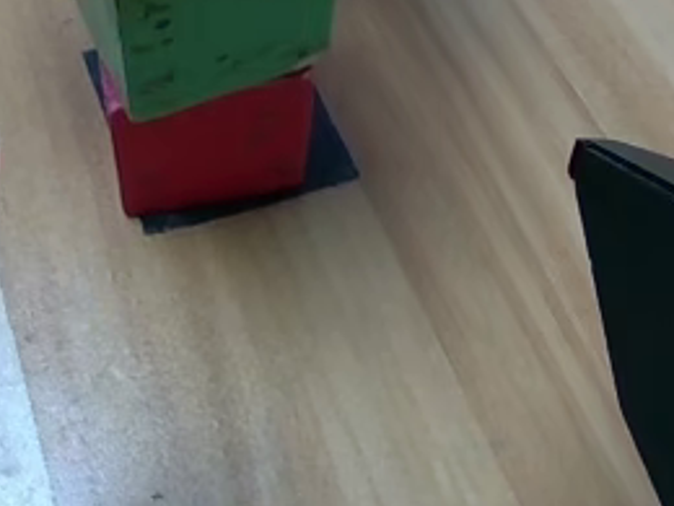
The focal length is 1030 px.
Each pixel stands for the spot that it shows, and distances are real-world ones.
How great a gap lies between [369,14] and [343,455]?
0.110 m

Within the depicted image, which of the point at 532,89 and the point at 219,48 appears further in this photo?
the point at 532,89

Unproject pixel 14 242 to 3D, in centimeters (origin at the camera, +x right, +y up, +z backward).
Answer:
(-6.9, 0.2, -21.5)

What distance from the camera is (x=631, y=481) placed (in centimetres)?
20.1

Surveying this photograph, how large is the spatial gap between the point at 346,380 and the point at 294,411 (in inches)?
0.47

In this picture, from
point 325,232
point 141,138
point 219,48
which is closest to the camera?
point 219,48

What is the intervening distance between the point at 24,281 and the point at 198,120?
0.170ft

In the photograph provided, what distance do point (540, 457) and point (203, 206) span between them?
0.274 ft

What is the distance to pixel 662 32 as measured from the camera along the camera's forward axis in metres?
0.255

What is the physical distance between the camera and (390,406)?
0.204m

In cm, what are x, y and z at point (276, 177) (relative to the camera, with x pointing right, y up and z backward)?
(-1.3, 1.6, -22.0)

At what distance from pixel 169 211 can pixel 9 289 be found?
0.124 feet

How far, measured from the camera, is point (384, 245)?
22.1 cm

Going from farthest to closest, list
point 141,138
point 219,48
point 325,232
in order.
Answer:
point 325,232 → point 141,138 → point 219,48

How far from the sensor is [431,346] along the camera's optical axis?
0.211m

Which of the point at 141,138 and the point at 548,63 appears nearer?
the point at 141,138

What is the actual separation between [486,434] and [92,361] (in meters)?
0.077

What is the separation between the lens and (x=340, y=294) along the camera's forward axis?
0.215 m

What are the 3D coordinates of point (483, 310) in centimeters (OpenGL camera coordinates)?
(2.9, -1.1, -21.6)

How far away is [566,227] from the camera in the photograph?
226mm

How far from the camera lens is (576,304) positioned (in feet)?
0.713

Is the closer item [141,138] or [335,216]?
[141,138]

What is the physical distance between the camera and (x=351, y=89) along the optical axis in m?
0.241
